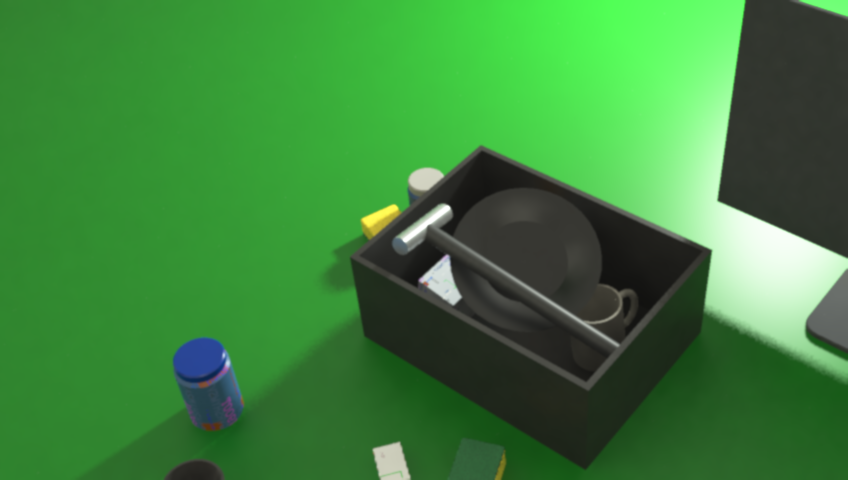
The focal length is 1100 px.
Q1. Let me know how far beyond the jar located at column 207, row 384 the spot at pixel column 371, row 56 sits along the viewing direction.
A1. Around 0.71 m.

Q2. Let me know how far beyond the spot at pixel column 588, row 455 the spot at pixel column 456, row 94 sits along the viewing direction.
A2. Around 0.64 m.

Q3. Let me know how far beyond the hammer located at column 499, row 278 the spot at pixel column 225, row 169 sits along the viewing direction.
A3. Around 0.48 m.

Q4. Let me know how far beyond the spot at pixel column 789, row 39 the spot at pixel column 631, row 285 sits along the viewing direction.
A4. Around 0.22 m.

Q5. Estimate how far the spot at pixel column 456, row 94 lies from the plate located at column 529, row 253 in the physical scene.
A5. Around 0.60 m.

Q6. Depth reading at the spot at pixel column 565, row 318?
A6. Around 1.47 m.

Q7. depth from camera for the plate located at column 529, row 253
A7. Around 1.56 m.

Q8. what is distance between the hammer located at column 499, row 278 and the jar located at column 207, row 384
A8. Around 0.42 m.

